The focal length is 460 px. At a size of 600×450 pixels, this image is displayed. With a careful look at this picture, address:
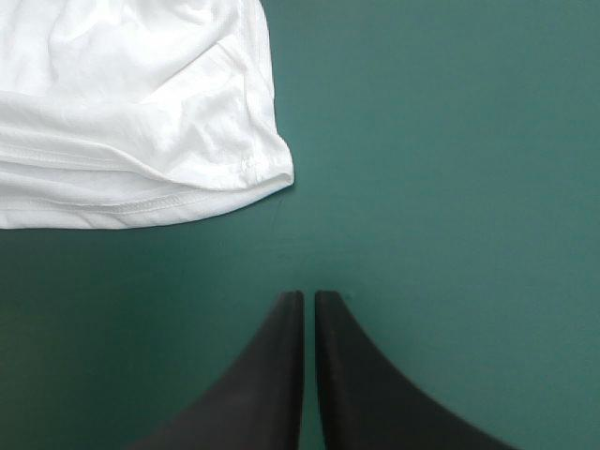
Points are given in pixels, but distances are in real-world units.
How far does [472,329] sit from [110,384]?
201mm

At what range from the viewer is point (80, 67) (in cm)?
27.4

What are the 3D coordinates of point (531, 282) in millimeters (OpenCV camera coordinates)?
(129, 44, 260)

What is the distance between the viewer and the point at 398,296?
0.856 ft

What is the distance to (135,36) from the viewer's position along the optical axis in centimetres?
28.7

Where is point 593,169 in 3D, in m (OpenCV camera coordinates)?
(0.171, -0.020, 0.271)

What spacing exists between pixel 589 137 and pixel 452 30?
10.3cm

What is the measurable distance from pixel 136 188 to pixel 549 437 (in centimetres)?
26.2

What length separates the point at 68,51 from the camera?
27.8 cm

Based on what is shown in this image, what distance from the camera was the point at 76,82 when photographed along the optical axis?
27.2 centimetres

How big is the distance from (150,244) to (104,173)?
50 mm

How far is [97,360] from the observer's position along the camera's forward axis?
0.851 ft

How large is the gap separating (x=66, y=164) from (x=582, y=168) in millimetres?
298

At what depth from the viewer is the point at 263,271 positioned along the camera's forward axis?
10.48 inches

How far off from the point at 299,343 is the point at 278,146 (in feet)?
0.605

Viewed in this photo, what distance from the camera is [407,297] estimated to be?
26.1 centimetres

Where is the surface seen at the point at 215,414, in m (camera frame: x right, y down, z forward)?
(-0.012, 0.031, 0.068)

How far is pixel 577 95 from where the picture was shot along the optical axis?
28.0 centimetres
